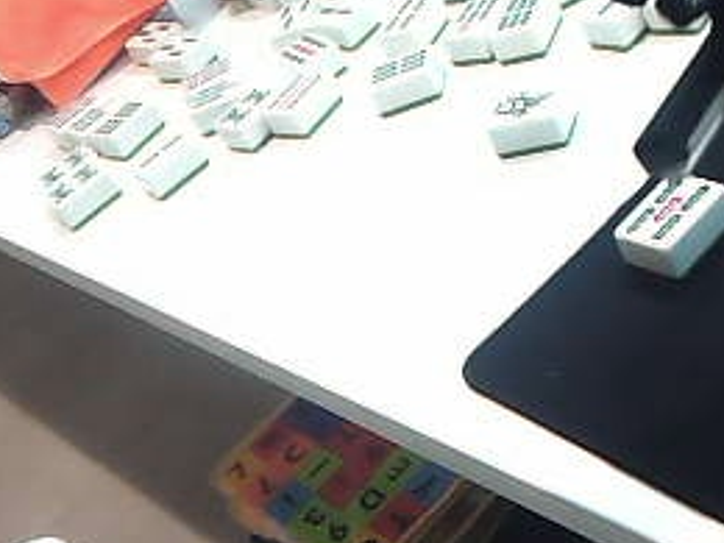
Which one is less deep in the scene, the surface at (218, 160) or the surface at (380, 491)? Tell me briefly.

I'd say the surface at (218, 160).

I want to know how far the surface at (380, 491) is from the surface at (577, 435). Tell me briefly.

Approximately 876 millimetres.

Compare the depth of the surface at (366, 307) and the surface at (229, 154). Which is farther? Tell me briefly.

That's the surface at (229, 154).

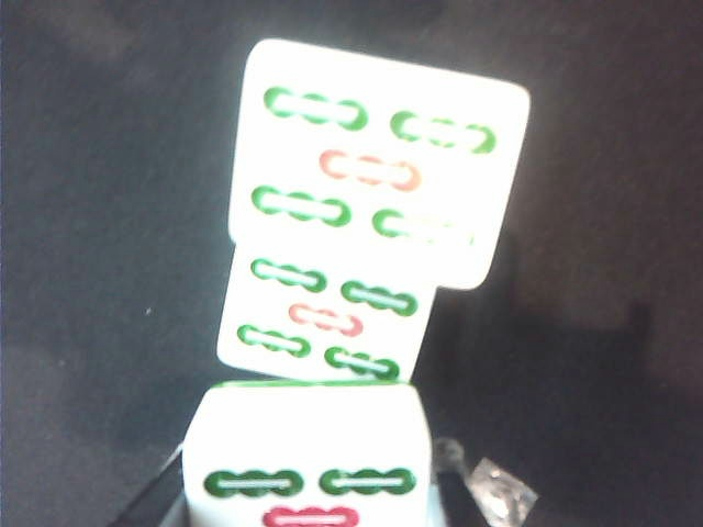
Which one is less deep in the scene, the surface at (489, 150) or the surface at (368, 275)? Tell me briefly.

I'd say the surface at (489, 150).

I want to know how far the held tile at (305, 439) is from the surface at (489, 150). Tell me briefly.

Approximately 59 millimetres.

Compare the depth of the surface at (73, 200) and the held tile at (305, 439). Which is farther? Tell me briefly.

That's the surface at (73, 200).

